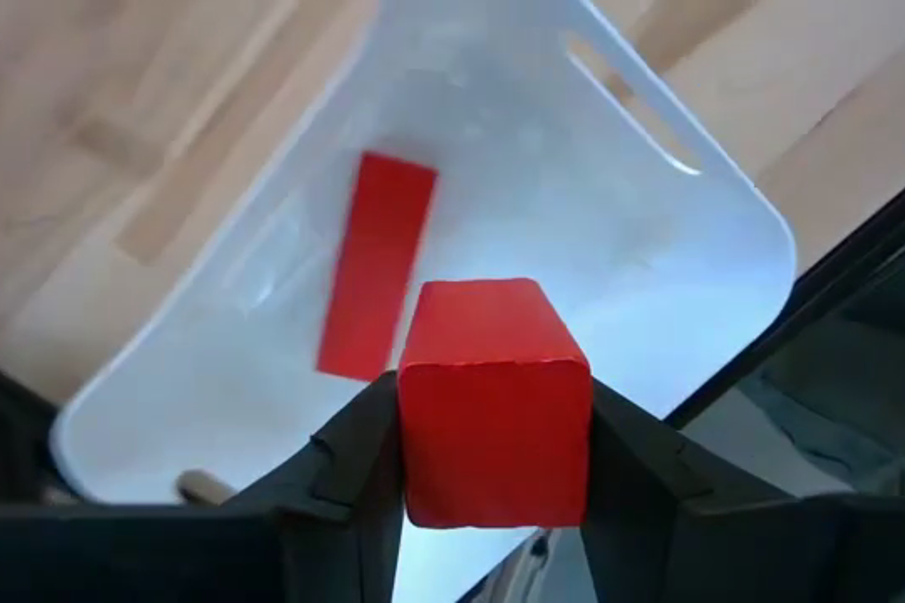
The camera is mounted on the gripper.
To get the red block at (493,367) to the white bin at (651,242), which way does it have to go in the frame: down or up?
up
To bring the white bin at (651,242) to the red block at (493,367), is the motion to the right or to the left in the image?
left
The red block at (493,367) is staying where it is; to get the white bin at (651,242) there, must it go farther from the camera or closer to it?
closer
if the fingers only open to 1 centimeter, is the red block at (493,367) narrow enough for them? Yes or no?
No.
